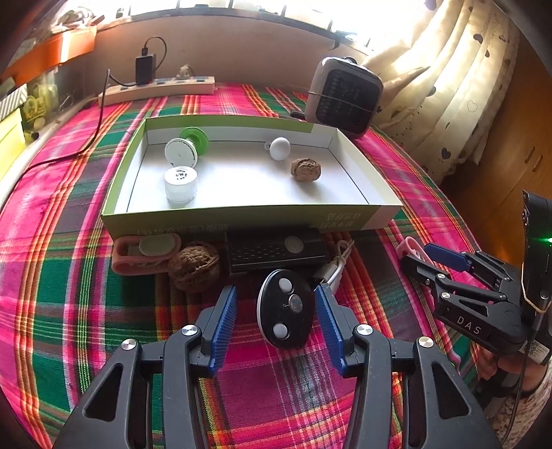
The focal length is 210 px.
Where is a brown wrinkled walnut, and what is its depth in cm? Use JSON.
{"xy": [195, 267], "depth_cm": 10.4}
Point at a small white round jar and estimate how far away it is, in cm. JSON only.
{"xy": [180, 184], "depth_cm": 14.2}
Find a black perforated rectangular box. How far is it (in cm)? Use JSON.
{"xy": [276, 250], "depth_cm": 12.7}
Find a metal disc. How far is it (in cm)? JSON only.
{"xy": [295, 303], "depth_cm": 11.3}
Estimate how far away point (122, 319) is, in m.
0.095
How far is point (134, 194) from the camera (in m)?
0.147
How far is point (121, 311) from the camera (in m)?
0.098
